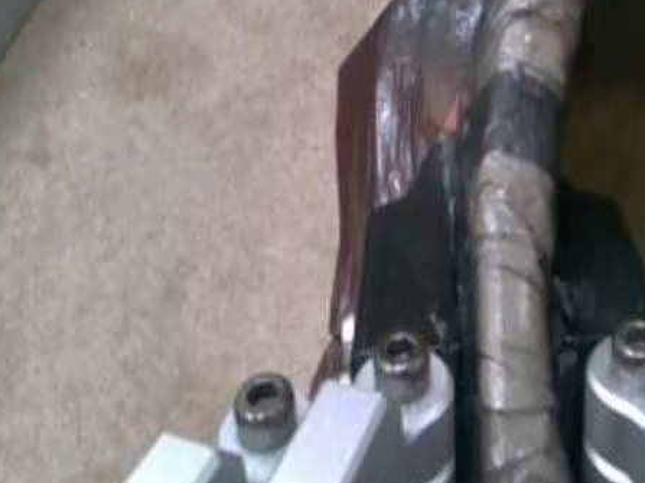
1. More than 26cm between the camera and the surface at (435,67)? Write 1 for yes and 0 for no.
0
